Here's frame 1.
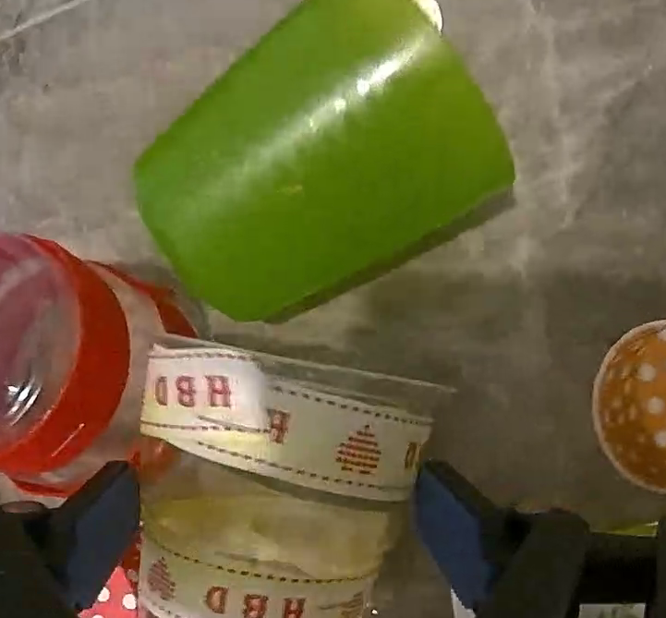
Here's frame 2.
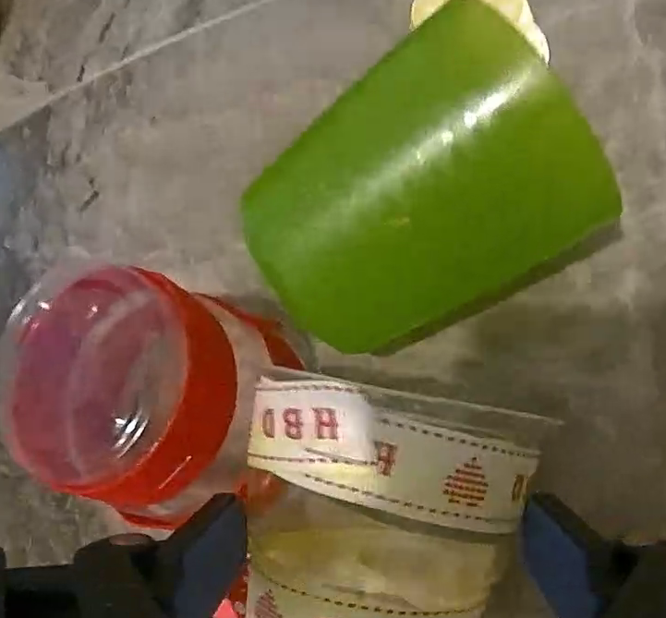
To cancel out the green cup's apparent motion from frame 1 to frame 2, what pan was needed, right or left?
Right.

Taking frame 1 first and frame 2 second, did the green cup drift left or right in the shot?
Right.

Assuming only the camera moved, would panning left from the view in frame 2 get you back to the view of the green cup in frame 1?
No.

